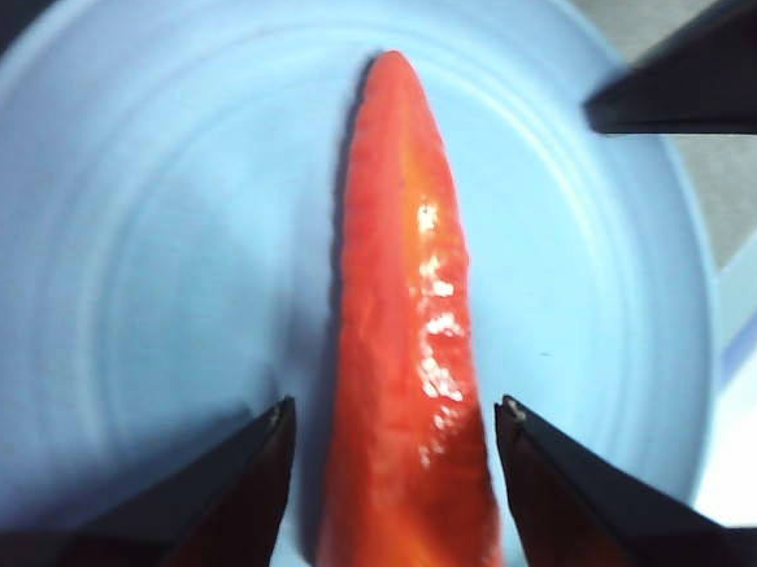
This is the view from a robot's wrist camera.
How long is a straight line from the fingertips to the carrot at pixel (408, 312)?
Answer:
2.5 centimetres.
